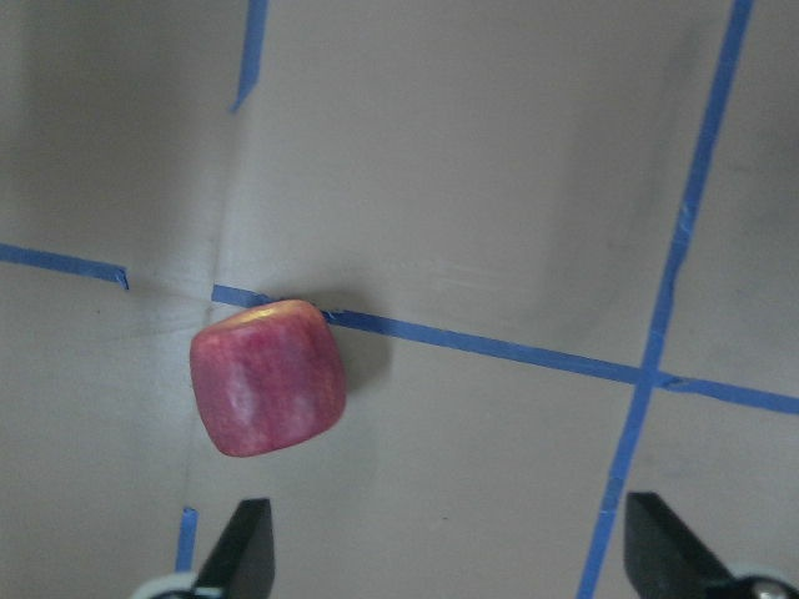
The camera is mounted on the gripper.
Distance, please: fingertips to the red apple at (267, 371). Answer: 147 mm.
